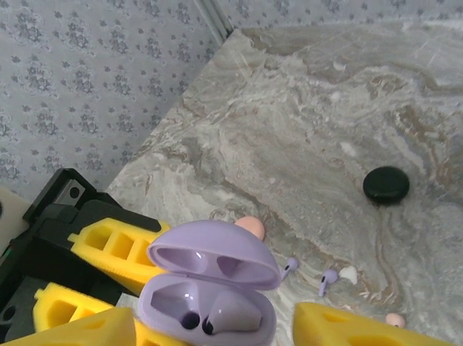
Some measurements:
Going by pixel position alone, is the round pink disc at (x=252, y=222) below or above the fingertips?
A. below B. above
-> B.
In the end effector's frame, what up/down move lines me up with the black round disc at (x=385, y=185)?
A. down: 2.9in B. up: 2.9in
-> A.
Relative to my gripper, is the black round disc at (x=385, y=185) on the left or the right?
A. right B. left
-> A.
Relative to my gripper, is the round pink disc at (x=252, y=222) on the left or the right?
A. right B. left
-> A.
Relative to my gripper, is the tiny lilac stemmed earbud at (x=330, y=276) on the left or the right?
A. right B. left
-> A.
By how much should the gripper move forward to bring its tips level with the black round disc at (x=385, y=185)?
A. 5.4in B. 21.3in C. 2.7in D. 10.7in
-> D.
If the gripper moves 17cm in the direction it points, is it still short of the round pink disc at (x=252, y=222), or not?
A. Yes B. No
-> A.
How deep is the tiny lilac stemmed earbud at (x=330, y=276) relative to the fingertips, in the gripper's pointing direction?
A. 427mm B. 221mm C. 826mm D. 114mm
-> B.
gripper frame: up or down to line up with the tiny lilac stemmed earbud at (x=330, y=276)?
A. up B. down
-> B.
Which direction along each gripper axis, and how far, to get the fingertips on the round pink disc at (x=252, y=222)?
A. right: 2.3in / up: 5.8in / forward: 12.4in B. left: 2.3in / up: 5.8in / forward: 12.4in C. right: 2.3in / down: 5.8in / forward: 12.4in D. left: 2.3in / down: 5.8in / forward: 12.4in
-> C.
